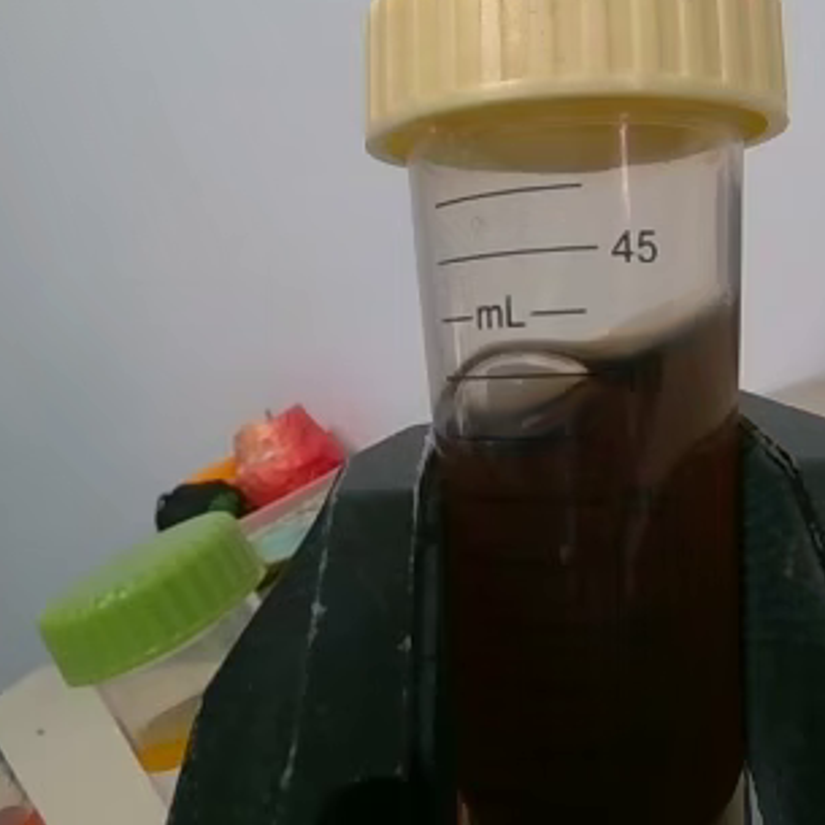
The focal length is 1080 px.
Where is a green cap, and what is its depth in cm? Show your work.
Location: (174, 582)
Opposite edges: (56, 660), (244, 539)
Apparent size = √((244 − 56)² + (660 − 539)²) = 224 px
Physical size ≈ 3.2 cm
Depth = focal length × physical size ÷ apparent size = 1080 × 3.2 ÷ 224 = 15.4 cm
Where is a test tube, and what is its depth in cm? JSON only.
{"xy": [577, 82], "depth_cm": 7.0}
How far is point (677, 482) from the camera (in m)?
0.076
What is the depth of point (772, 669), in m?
0.076
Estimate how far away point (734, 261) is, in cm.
8.1
